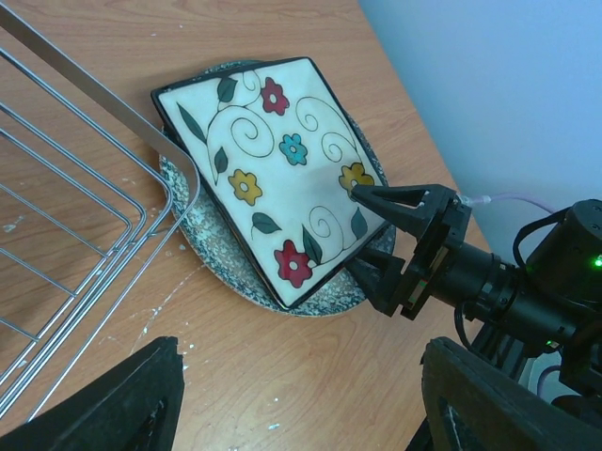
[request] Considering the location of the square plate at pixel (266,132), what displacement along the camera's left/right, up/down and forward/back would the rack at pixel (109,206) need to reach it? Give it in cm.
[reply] 10.7 right, 7.8 up, 9.4 forward
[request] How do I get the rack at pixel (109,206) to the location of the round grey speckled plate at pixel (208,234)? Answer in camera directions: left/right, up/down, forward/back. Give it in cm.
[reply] 6.4 right, 2.1 down, 3.4 forward
